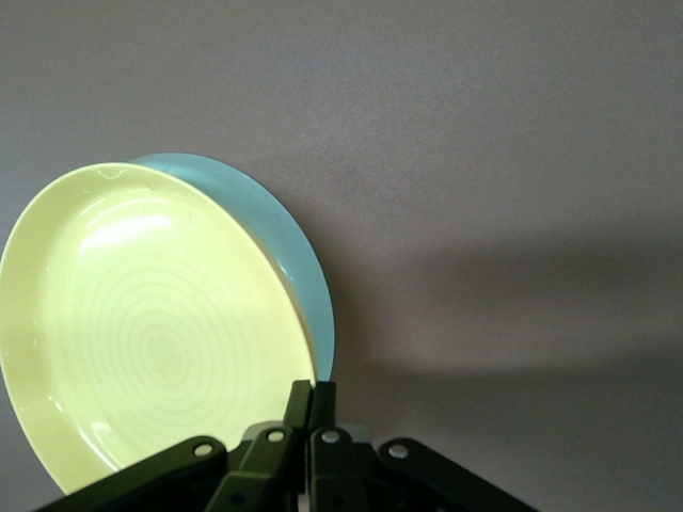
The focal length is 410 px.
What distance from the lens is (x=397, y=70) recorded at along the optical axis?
17.9cm

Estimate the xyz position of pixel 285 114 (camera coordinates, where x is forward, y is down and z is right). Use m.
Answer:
(0.197, -0.068, -0.028)

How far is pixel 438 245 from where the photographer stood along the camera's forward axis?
0.184 m

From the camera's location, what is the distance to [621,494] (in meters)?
0.175

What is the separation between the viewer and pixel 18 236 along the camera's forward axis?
8.05 inches

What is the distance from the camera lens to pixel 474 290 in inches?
7.16

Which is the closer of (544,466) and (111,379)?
(544,466)

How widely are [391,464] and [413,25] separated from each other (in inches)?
6.63

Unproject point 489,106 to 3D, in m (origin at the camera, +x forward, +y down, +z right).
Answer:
(0.170, -0.063, 0.060)

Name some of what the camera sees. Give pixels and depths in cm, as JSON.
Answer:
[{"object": "yellow plate", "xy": [149, 332], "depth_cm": 21.6}, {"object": "green plate", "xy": [288, 244], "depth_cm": 19.4}]

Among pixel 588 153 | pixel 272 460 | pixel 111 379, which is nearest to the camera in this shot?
pixel 272 460

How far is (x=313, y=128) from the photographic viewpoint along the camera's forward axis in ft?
0.636

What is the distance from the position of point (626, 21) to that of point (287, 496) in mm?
197

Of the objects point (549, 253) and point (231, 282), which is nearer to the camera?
point (549, 253)

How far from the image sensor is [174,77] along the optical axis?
21.2cm

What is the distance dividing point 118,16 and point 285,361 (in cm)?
20.0

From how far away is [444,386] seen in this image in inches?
7.54

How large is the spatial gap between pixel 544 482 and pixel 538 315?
77 millimetres
